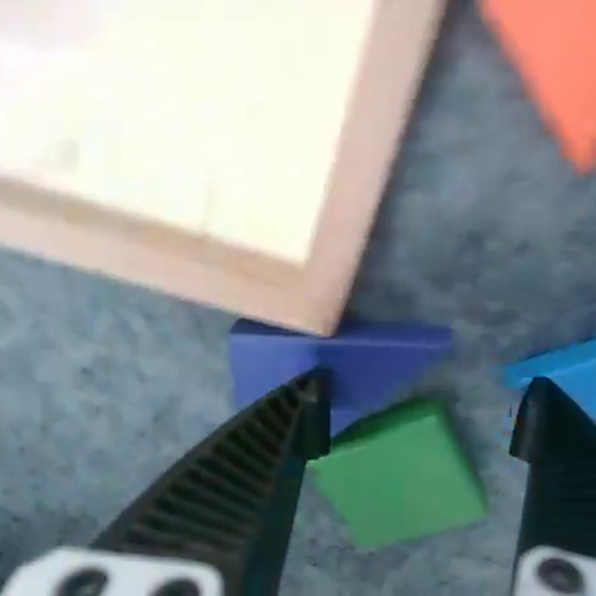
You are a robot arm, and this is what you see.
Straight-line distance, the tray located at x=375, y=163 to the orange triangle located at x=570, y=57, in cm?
3.5 centimeters.

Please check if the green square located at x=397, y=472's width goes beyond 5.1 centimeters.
No.

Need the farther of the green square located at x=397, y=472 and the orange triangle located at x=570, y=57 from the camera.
The green square.

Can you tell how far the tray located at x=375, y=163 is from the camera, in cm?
9.9 centimeters.

